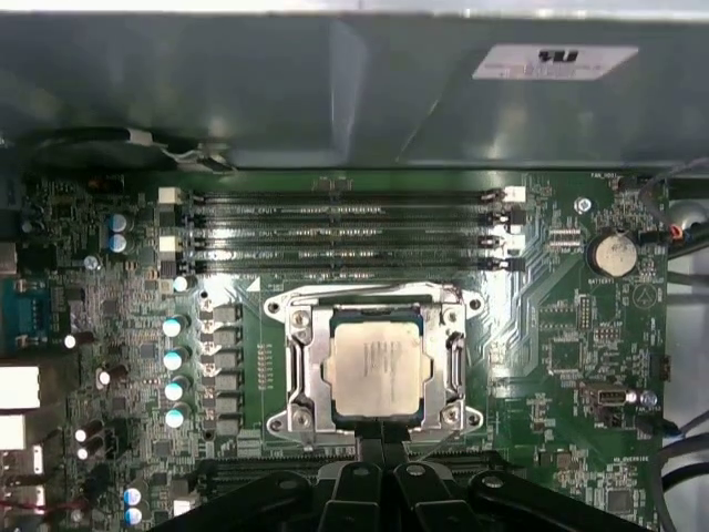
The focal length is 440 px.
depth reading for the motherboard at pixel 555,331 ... 21 centimetres
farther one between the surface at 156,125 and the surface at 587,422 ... the surface at 587,422
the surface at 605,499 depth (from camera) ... 22 centimetres
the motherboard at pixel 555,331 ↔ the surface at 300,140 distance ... 15 centimetres
